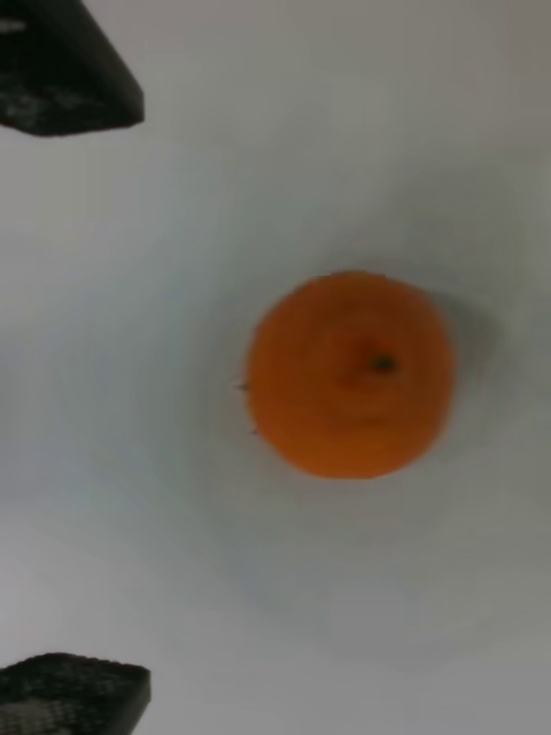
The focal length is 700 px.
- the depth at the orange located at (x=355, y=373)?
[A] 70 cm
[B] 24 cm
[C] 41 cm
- [B]
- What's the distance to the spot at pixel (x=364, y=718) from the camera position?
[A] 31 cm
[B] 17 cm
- [A]
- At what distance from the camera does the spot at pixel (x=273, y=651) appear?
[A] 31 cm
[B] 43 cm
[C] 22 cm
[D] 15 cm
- [A]
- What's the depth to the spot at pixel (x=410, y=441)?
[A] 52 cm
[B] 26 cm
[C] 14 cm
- [B]
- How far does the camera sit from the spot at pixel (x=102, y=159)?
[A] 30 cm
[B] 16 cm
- [A]
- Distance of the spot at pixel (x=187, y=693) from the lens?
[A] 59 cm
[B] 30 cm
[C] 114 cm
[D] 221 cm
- [B]
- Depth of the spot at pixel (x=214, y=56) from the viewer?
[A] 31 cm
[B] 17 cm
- [A]
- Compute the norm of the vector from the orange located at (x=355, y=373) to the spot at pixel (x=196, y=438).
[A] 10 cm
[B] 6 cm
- [A]
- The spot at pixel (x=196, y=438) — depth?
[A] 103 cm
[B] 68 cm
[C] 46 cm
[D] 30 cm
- [D]
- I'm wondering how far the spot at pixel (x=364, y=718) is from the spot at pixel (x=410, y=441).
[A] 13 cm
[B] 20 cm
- [A]
